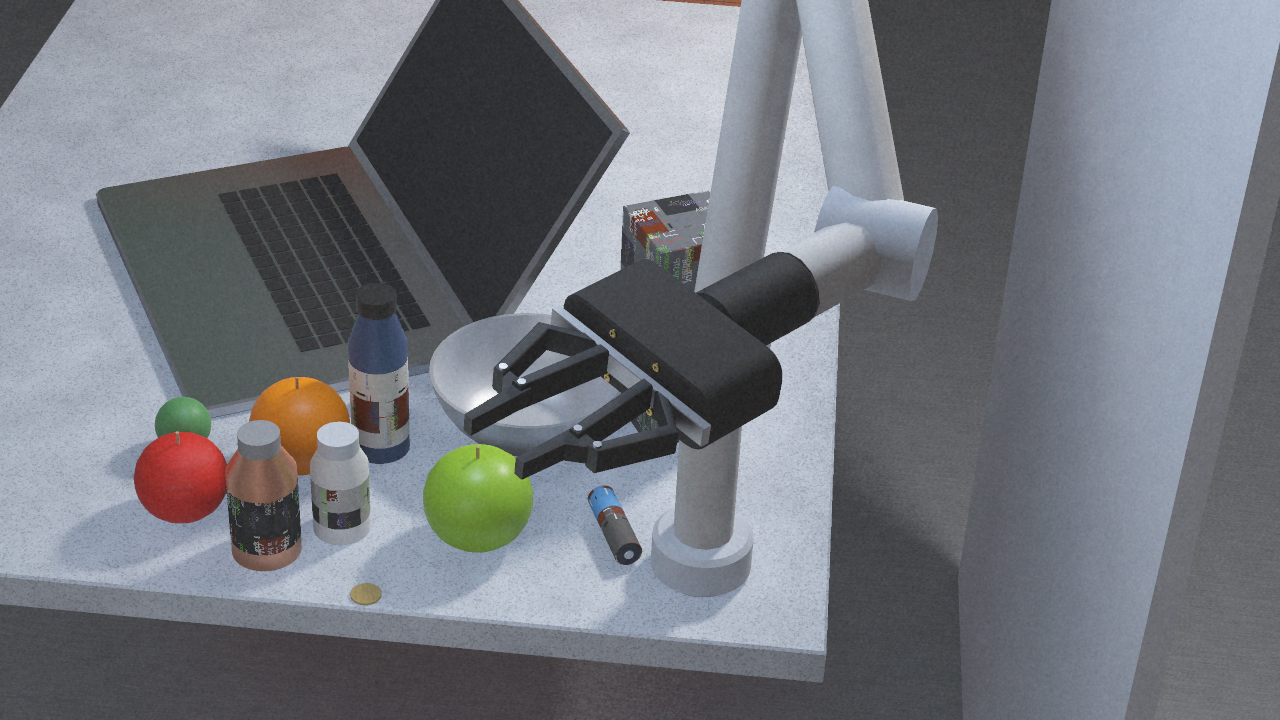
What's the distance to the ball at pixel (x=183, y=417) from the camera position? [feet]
5.5 feet.
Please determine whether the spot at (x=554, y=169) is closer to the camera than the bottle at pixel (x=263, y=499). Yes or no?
No.
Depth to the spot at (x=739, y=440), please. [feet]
5.1 feet.
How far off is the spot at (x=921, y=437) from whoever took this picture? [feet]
10.1 feet.
